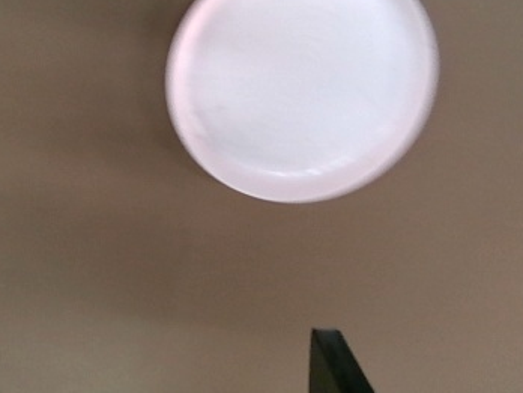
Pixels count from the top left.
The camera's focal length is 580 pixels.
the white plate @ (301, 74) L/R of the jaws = right
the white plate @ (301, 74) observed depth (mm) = 423
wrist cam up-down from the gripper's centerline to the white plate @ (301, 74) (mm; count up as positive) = +70
